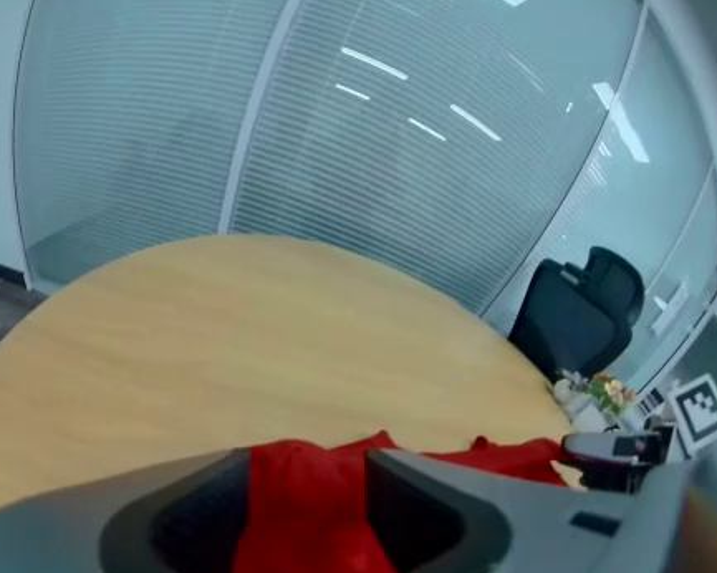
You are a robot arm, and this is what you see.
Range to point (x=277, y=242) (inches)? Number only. 18.8
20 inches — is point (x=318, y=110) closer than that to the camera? no
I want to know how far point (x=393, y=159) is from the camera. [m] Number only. 0.759
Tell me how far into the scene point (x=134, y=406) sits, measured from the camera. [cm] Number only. 11.5
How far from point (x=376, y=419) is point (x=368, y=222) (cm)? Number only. 71.6
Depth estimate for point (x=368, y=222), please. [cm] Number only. 84.6
